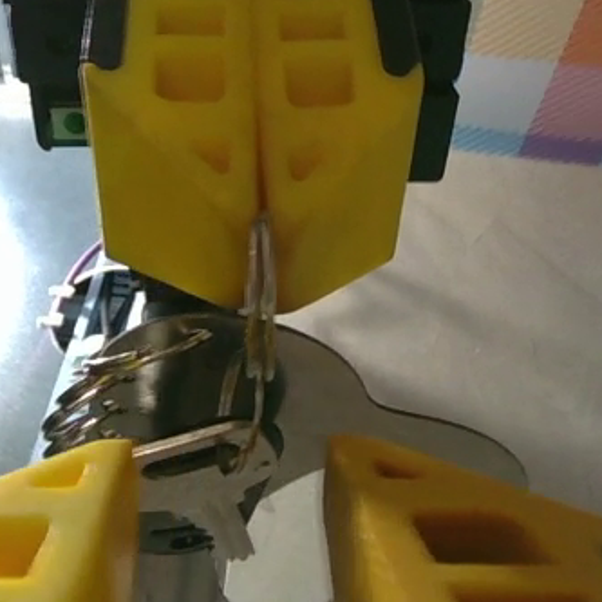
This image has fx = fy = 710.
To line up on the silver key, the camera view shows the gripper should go down.
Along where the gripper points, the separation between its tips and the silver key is 1cm.
